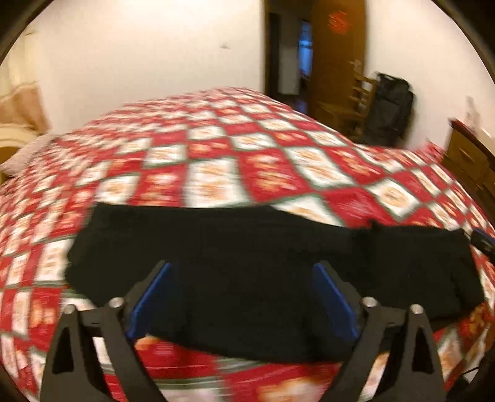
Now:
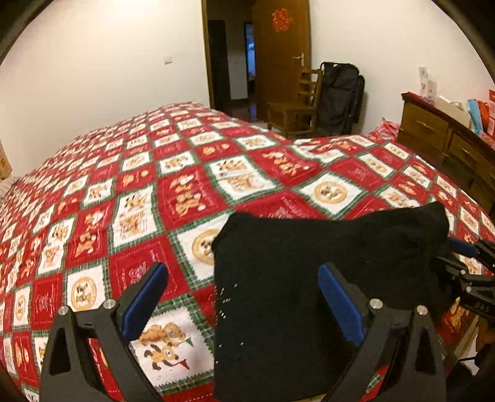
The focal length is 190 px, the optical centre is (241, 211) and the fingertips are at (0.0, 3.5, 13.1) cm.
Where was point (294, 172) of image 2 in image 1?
[364, 173]
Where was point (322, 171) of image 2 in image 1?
[386, 177]
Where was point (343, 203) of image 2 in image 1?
[404, 208]
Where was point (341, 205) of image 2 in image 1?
[402, 209]
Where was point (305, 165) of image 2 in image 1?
[371, 169]
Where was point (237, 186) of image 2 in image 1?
[317, 174]
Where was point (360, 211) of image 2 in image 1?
[417, 217]
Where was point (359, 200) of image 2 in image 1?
[415, 208]
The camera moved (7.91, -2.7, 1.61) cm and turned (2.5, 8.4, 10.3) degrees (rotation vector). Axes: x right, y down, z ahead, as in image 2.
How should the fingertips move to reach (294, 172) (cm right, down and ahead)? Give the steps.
Same point in image 1: (364, 173)
Lens distortion: too large to triangulate
Depth by eye ≈ 31.4 cm
Right of the camera ≈ 9.1 cm
Down from the camera ≈ -6.6 cm
From the fingertips = (right, down, depth) - fingertips = (9.1, -6.6, 31.4) - (0.0, 3.5, 13.1) = (9.1, -10.1, 18.3) cm
Would the fingertips close on that exact spot? no
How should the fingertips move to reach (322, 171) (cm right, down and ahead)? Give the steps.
Same point in image 1: (386, 177)
Lens distortion: too large to triangulate
Depth by eye ≈ 31.2 cm
Right of the camera ≈ 14.3 cm
Down from the camera ≈ -7.1 cm
From the fingertips = (right, down, depth) - fingertips = (14.3, -7.1, 31.2) - (0.0, 3.5, 13.1) = (14.3, -10.6, 18.1) cm
Would the fingertips close on that exact spot? no
